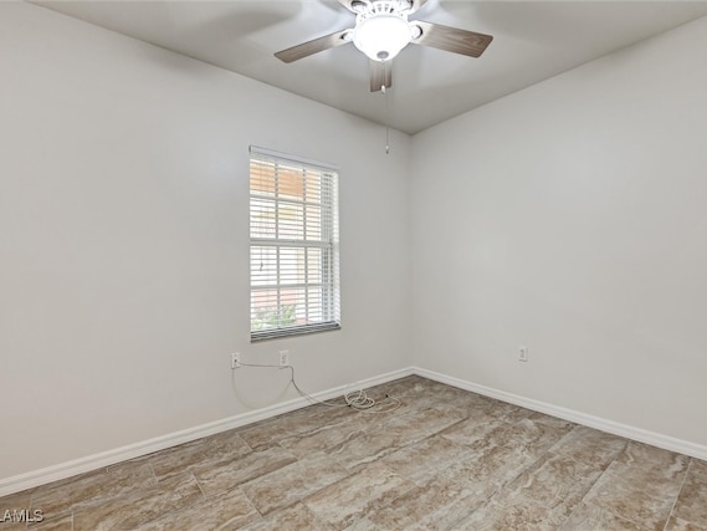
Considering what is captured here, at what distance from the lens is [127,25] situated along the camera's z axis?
216 centimetres

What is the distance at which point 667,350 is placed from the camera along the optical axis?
2.27 m

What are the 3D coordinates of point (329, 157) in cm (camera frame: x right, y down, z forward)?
(-21, -95, 323)

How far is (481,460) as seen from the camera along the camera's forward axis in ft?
7.11

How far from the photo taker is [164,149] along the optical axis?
7.80 feet

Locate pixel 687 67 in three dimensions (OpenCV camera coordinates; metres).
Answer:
(2.01, -1.19, 2.19)

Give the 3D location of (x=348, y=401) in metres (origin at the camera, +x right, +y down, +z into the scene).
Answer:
(-0.04, 1.16, 3.12)

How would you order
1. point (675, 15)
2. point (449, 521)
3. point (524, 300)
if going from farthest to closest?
point (524, 300) > point (675, 15) > point (449, 521)

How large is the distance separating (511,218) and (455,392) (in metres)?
1.63

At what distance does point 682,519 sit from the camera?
5.44 feet

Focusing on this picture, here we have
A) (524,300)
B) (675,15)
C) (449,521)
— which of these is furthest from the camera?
(524,300)

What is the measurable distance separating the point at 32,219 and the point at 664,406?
12.6 ft

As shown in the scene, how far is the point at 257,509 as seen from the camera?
176cm

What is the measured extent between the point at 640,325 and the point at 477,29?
2145mm

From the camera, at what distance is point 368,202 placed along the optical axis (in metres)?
3.52

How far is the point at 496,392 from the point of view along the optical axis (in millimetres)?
3164

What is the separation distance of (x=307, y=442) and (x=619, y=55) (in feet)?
10.9

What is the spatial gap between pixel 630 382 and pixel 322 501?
2.12 m

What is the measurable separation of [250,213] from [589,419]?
2886 mm

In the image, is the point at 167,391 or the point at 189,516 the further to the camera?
the point at 167,391

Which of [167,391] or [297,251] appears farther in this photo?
[297,251]

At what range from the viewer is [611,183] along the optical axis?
2.48m

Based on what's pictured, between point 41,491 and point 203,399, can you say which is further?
point 203,399
